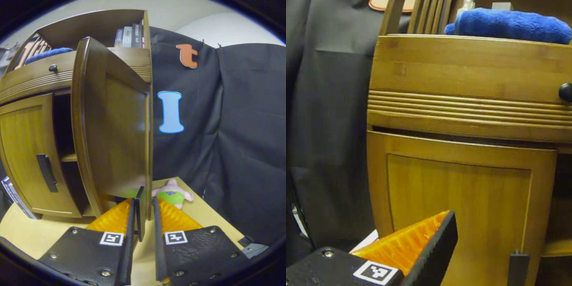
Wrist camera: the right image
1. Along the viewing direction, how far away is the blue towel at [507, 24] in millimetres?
The depth is 290 millimeters.
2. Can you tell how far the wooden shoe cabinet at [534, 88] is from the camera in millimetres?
It's 261 millimeters away.
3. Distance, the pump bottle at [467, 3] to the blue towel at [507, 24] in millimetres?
About 284 millimeters, straight-line.
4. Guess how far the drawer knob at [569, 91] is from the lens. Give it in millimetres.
Somewhere near 242 millimeters.
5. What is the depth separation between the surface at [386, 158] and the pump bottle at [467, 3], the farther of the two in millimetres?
Roughly 147 millimeters.
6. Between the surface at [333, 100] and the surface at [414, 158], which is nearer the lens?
The surface at [414, 158] sits closer.
